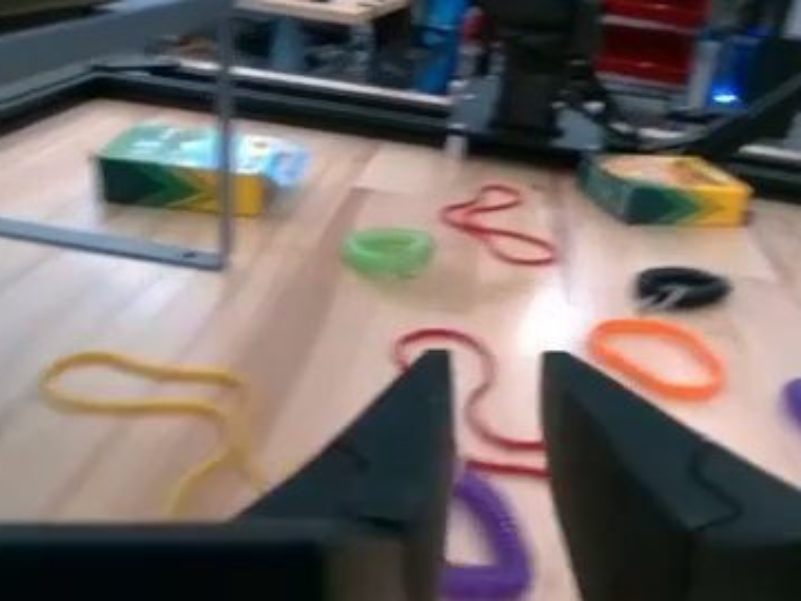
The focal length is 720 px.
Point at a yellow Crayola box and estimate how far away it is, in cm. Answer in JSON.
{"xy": [657, 189], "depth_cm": 48.9}
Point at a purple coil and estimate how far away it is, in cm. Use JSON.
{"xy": [495, 582], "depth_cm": 20.5}
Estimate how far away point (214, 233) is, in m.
0.398
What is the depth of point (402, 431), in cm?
7.8
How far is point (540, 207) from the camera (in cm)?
49.9
